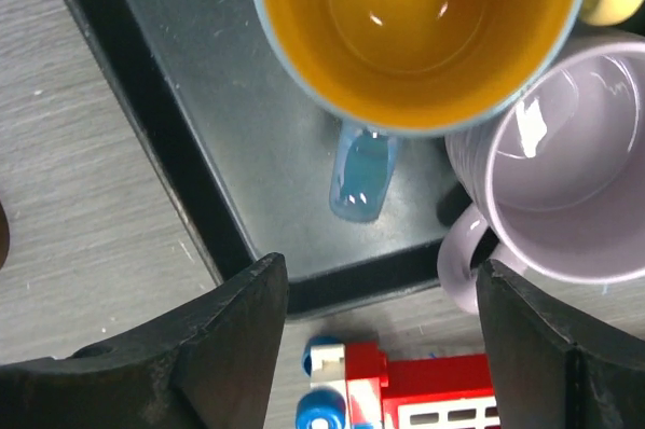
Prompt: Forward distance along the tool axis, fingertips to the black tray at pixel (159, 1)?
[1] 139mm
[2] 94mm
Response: [1] 139mm

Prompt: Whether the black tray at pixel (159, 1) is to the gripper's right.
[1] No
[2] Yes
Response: [1] No

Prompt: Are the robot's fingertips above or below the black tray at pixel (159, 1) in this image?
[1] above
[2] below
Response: [2] below

